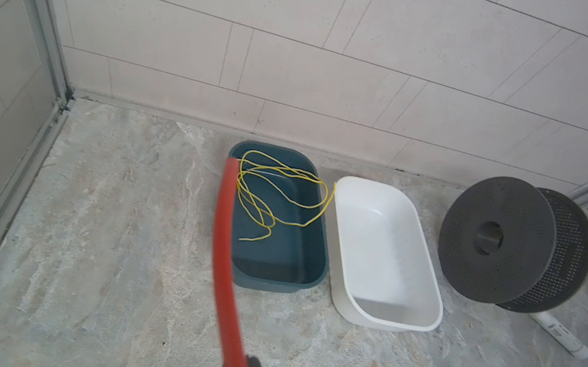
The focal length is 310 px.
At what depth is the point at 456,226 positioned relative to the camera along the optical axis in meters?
0.644

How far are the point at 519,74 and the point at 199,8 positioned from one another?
56.2cm

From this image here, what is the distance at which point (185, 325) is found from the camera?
0.399 metres

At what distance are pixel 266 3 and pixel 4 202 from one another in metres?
0.508

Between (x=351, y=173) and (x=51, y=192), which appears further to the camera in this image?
(x=351, y=173)

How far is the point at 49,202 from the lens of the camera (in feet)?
1.329

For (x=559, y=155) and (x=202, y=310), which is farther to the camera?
(x=559, y=155)

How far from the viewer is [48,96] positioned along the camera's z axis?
1.689 ft

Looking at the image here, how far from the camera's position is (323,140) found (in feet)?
2.362

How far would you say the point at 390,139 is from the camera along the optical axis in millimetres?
731

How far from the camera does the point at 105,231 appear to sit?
419 mm

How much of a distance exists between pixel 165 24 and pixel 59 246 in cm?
37.1

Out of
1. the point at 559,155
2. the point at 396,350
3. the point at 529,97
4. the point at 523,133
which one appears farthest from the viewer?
the point at 559,155

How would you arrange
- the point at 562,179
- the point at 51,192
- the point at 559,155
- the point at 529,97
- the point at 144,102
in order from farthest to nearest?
the point at 562,179
the point at 559,155
the point at 529,97
the point at 144,102
the point at 51,192

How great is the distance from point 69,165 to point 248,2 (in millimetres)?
380

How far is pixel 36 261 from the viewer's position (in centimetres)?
35.8

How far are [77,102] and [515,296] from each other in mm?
791

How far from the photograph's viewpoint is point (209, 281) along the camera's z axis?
0.444 m

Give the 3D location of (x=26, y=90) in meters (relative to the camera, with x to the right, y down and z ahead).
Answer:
(-0.457, -0.150, 0.453)

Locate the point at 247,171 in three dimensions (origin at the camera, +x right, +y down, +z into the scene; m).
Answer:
(-0.092, -0.019, 0.567)

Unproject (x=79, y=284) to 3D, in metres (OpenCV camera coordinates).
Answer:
(-0.292, 0.129, 0.367)

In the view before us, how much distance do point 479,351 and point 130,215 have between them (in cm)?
61.8

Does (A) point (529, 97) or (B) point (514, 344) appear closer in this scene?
(B) point (514, 344)
